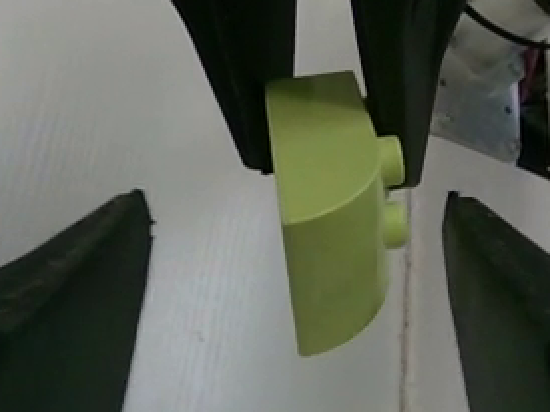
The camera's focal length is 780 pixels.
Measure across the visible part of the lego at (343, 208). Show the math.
Physical size: about 5.2 cm
Edge pixels: (325, 75), (360, 333)
Size in pixels = sqrt((360 - 325)^2 + (333 - 75)^2) = 260 px
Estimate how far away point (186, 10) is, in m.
0.15
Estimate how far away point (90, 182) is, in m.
0.38
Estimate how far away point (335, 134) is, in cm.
14.5
